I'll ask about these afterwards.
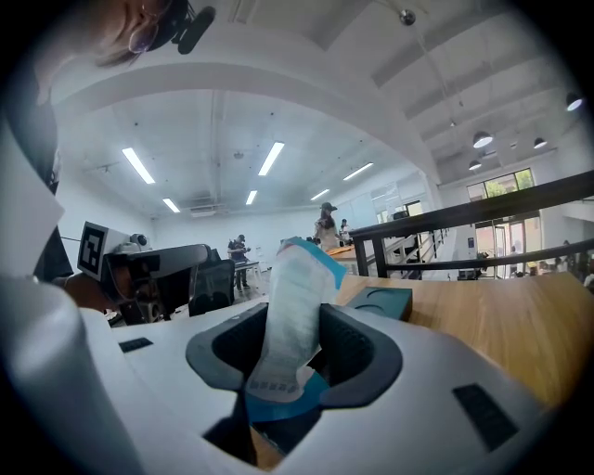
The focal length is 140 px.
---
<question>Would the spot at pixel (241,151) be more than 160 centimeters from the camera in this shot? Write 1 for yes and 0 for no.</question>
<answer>1</answer>
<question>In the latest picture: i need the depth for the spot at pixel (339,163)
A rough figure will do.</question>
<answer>The camera is separated from the spot at pixel (339,163) by 507 centimeters.</answer>
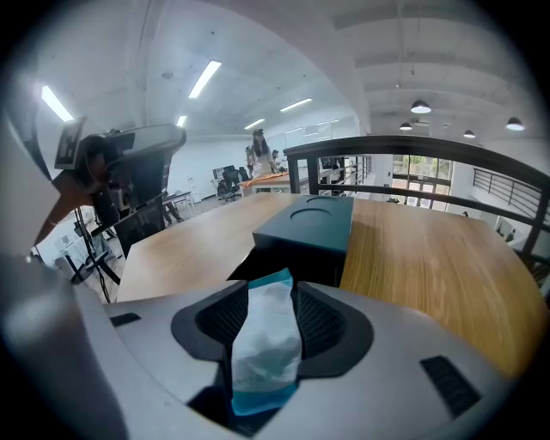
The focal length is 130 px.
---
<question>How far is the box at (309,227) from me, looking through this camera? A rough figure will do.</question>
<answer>Measured from the camera, the box at (309,227) is 22 centimeters away.</answer>
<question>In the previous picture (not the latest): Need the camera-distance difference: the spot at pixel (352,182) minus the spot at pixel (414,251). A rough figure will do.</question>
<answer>Depth-wise, the spot at pixel (352,182) exceeds the spot at pixel (414,251) by 439 centimeters.</answer>
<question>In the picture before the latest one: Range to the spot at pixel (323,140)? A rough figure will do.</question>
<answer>The z-distance from the camera to the spot at pixel (323,140) is 363 centimeters.</answer>
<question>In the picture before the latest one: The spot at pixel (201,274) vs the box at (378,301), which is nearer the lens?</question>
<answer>Between the spot at pixel (201,274) and the box at (378,301), the one that comes first in depth is the box at (378,301).</answer>
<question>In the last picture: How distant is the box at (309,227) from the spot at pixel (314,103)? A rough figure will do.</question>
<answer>distance from the spot at pixel (314,103) to the box at (309,227) is roughly 604 centimeters</answer>
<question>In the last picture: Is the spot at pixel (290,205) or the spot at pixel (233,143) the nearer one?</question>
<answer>Weighing the spot at pixel (290,205) against the spot at pixel (233,143) for camera distance, the nearer is the spot at pixel (290,205).</answer>
